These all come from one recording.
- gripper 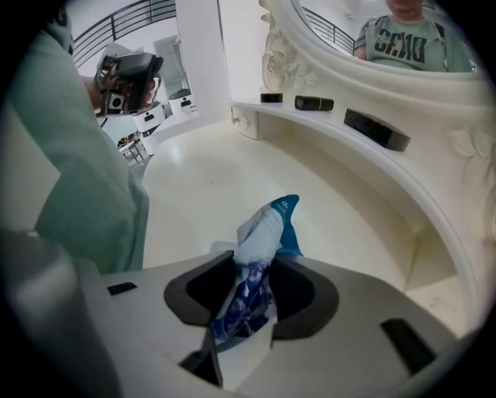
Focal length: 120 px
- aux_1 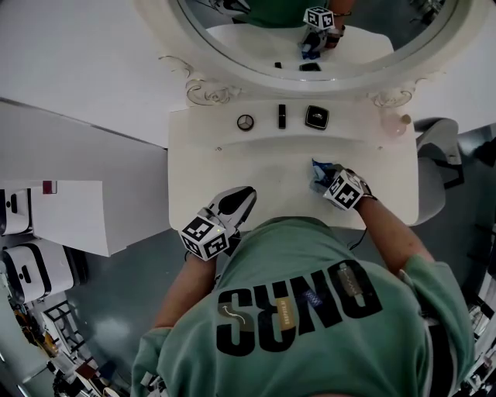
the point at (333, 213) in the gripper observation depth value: 13 centimeters.
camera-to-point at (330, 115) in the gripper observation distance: 13 centimeters.
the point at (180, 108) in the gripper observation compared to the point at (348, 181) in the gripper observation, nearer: The point at (348, 181) in the gripper observation.
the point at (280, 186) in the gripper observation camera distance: 17 centimeters.
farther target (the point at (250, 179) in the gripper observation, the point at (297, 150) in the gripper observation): The point at (297, 150) in the gripper observation.
